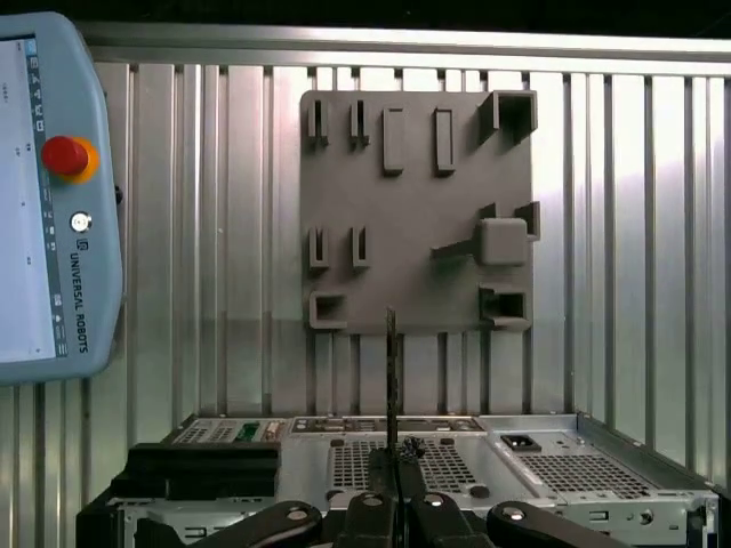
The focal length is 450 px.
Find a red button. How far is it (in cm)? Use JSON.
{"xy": [64, 156], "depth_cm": 33.8}
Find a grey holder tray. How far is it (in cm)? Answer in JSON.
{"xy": [419, 214], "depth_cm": 40.5}
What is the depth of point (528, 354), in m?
0.42
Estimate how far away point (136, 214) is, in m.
0.40
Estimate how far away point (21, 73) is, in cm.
36.0
